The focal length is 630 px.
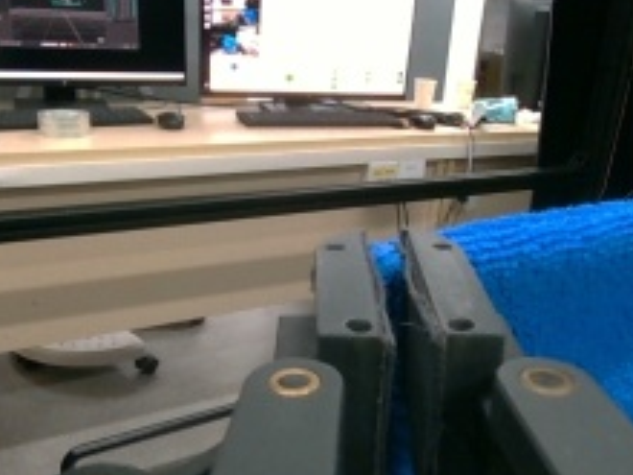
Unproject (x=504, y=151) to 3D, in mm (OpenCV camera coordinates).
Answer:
(507, -232, 1679)

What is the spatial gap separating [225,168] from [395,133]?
488 mm

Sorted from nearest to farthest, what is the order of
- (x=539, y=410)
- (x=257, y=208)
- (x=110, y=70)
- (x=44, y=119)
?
(x=539, y=410), (x=257, y=208), (x=44, y=119), (x=110, y=70)

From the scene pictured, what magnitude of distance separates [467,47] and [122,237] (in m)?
4.217

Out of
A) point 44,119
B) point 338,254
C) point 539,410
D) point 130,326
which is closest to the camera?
point 539,410

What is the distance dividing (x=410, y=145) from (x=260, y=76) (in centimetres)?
45.5

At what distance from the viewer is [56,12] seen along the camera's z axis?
1428 millimetres

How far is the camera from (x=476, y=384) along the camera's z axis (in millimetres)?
75

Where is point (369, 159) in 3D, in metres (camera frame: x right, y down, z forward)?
(0.126, -0.183, 1.477)

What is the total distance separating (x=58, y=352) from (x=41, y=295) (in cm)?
46.9

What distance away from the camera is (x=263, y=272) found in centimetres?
148.5

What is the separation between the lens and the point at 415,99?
2.030 metres

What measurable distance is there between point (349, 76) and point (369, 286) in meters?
1.737

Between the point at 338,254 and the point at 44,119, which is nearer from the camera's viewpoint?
the point at 338,254

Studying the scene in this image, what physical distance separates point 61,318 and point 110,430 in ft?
1.282

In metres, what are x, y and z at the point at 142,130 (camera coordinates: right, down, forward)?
(-0.381, -0.233, 1.369)

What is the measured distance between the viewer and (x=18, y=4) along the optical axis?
138.9 cm

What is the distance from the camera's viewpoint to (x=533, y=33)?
221.2 centimetres

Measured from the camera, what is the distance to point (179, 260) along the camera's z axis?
1377mm

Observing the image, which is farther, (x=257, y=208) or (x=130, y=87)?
(x=130, y=87)

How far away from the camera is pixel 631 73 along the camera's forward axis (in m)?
1.350

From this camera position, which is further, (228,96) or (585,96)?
(228,96)

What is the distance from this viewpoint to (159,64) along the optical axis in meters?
1.577
